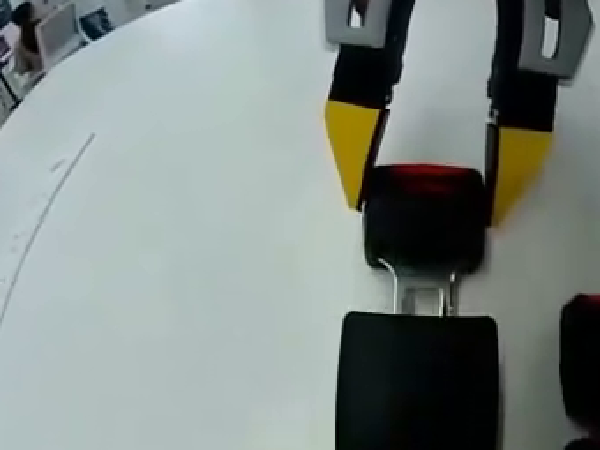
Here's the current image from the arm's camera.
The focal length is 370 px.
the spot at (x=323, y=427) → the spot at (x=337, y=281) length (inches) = 2.4
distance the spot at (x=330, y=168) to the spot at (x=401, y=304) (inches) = 3.5
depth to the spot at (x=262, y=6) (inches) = 16.6
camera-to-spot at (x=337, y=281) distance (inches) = 6.3
